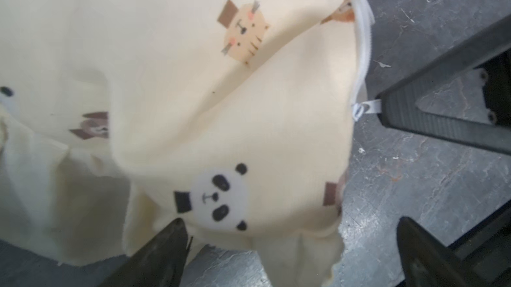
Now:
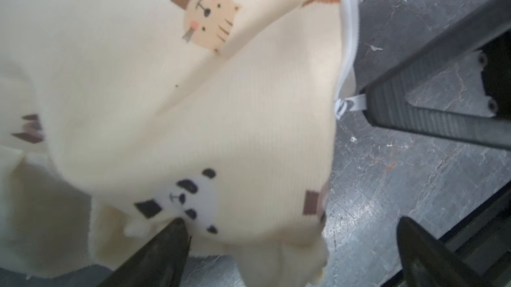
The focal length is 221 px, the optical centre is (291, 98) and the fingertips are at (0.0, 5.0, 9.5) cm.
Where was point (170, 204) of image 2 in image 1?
[202, 201]
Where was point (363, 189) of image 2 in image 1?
[369, 198]
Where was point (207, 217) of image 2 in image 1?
[236, 210]
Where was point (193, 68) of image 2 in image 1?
[227, 77]
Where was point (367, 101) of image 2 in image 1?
[382, 105]
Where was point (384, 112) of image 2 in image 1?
[397, 115]
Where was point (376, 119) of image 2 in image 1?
[389, 120]
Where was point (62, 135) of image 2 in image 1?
[124, 129]
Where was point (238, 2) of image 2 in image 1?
[268, 22]
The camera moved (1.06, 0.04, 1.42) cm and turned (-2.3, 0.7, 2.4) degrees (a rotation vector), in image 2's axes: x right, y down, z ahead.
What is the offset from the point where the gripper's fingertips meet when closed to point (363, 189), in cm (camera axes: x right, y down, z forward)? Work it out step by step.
In image 1: (369, 198)
Lens distortion: small
Without the rotation = (369, 198) rotated by (2.3, -0.7, -2.4) degrees = (369, 184)
Parallax in x = 369 − 363 = 6 px, too small to triangulate
Depth by eye ≈ 20.3 cm
Right of the camera ≈ 6.6 cm
Down from the camera ≈ 7.9 cm
Offset = (right, down, depth) − fingertips = (6.6, 7.9, 20.3) − (0.0, 5.0, 9.5) = (6.6, 2.9, 10.8) cm
Between the fingers? no
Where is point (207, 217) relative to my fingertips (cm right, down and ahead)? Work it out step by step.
In image 1: (236, 210)
Lens distortion: small
Without the rotation = (236, 210) rotated by (2.3, -0.7, -2.4) degrees = (239, 202)
Parallax in x = 239 − 207 = 32 px
Pixels from centre = 239 − 291 = -52 px
Depth = (focal length × move right − pixels from centre × move ahead) / parallax = (221 × 1.06 − (-52) × 1.42) / 32 = (234.26 − (-73.84)) / 32 = 308.1 / 32 = 9.6 cm
Right of the camera ≈ -3.7 cm
Down from the camera ≈ 4.9 cm
Offset = (right, down, depth) − fingertips = (-3.7, 4.9, 9.6) − (0.0, 5.0, 9.5) = (-3.7, -0.1, 0.1) cm
Between the fingers? maybe
